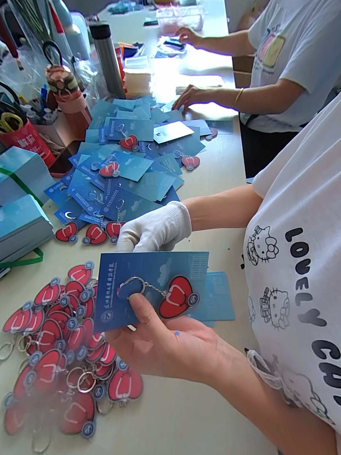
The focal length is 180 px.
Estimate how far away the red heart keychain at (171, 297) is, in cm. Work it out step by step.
Edges: (117, 296), (199, 295)
Physical size ~ 9.2 cm
Size in the image = sqrt((199 - 117)**2 + (296 - 295)**2) = 82 px
Distance from the camera = focal length * physical size / size in the image = 180 * 9.2 / 82 = 20.2 cm
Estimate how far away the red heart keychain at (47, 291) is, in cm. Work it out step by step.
Edges: (34, 304), (60, 280)
Physical size ~ 6.7 cm
Size in the image = sqrt((60 - 34)**2 + (304 - 280)**2) = 35 px
Distance from the camera = focal length * physical size / size in the image = 180 * 6.7 / 35 = 34.5 cm
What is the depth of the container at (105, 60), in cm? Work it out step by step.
Edges: (98, 21), (116, 98)
Physical size ~ 31.2 cm
Size in the image = sqrt((116 - 98)**2 + (98 - 21)**2) = 79 px
Distance from the camera = focal length * physical size / size in the image = 180 * 31.2 / 79 = 71.1 cm
